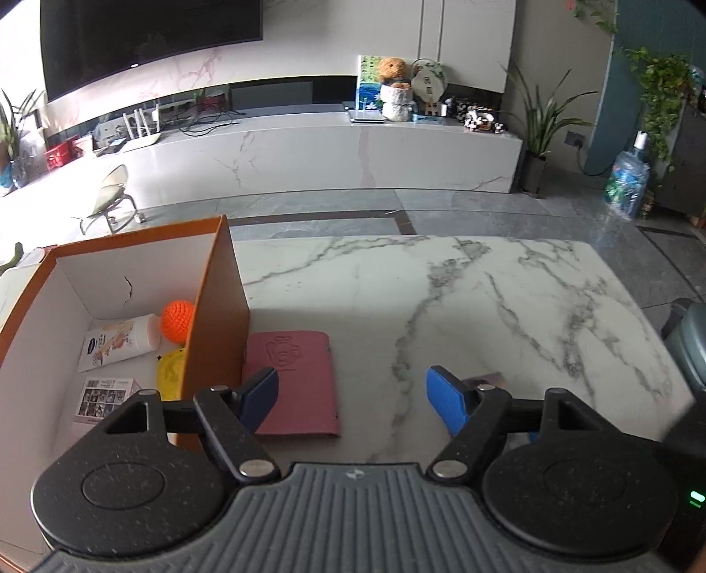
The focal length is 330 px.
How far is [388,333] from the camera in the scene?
0.332 meters

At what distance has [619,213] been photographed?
1.572 metres

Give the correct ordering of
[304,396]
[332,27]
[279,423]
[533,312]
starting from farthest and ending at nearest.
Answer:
[332,27], [533,312], [304,396], [279,423]

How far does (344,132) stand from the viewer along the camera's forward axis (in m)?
1.256

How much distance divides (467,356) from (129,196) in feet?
4.722

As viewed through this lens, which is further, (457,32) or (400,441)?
(457,32)

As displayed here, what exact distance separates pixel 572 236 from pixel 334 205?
1119mm

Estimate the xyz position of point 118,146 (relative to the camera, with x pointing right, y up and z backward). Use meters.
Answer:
(-1.138, 0.712, -1.159)

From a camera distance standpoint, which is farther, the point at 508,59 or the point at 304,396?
the point at 508,59

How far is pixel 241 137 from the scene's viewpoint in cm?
120.6

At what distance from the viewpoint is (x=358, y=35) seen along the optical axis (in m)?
1.151

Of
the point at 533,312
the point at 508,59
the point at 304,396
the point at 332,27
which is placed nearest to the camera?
the point at 304,396

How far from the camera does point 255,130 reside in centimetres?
120.3

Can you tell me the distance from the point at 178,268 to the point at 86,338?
6.45 inches

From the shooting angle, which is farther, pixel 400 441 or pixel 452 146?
pixel 452 146

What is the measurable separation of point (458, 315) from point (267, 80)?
150.5 centimetres

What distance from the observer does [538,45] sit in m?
1.169

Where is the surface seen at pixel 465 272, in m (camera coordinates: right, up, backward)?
(0.142, 0.029, -0.407)

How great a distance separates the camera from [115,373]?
0.268 m

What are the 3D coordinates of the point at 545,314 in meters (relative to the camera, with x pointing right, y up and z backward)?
(0.235, -0.024, -0.358)

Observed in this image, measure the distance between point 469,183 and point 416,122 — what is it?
1.309 feet

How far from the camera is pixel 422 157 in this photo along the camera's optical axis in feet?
4.485

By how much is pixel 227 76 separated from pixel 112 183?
0.711 metres
